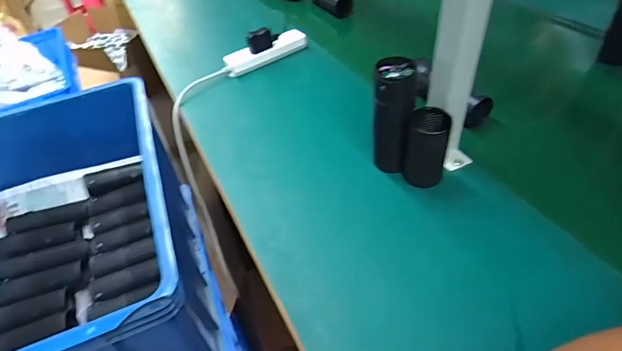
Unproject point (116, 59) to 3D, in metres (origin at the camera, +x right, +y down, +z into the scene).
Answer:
(-0.997, -0.597, 1.939)

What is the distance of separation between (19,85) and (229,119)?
1.233 metres

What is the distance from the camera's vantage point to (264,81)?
2.578ft

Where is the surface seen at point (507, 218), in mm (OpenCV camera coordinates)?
(232, 51, 448)

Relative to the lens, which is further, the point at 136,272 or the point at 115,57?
the point at 115,57

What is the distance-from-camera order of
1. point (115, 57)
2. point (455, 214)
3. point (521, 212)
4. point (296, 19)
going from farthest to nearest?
1. point (115, 57)
2. point (296, 19)
3. point (455, 214)
4. point (521, 212)

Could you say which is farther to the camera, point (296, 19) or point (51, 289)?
point (296, 19)

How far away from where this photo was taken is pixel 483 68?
158.9cm

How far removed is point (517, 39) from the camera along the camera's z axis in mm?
1372

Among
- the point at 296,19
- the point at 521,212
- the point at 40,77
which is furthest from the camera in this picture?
the point at 40,77

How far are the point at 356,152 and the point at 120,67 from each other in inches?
70.27

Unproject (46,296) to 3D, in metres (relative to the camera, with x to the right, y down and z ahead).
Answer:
(-0.464, 0.211, 0.663)

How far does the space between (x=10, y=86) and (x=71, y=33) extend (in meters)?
1.004

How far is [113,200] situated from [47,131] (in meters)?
0.223

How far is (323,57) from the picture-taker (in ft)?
2.726

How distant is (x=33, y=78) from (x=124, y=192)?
40.84 inches

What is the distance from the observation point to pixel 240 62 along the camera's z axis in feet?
2.624

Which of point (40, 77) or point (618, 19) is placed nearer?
point (618, 19)

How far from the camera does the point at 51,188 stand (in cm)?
87.0

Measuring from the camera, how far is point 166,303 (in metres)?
0.467

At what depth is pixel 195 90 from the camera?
0.776m

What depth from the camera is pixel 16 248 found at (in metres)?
0.739

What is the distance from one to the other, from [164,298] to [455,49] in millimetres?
456
